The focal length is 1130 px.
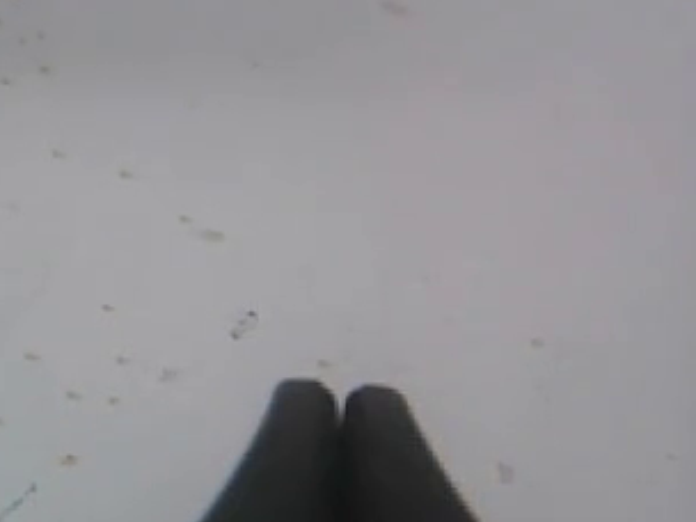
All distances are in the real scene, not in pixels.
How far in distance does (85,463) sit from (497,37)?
5.35 inches

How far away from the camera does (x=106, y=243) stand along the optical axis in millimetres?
257

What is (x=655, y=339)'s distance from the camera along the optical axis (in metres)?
0.259

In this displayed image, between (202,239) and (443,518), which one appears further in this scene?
(202,239)

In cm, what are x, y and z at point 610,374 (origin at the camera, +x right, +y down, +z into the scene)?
(6.0, 2.6, 25.8)

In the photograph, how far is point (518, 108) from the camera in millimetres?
264

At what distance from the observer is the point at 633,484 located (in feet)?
0.836

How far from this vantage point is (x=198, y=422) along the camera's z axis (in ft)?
0.828

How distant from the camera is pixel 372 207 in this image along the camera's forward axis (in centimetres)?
26.0

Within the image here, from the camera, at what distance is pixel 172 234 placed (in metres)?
0.258

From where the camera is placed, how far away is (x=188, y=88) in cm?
26.2

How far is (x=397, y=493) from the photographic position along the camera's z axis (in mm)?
99

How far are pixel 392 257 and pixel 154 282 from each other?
5.5cm

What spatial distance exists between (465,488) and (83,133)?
4.67 inches

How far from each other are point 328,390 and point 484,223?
5.3 cm

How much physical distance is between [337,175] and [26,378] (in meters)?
0.083

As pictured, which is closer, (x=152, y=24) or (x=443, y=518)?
(x=443, y=518)

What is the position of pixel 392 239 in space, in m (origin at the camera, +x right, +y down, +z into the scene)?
(0.010, -0.005, 0.260)

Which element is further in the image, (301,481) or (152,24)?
(152,24)

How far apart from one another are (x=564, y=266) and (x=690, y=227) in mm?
31

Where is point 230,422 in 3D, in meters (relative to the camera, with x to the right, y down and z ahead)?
(-0.026, 0.036, 0.253)
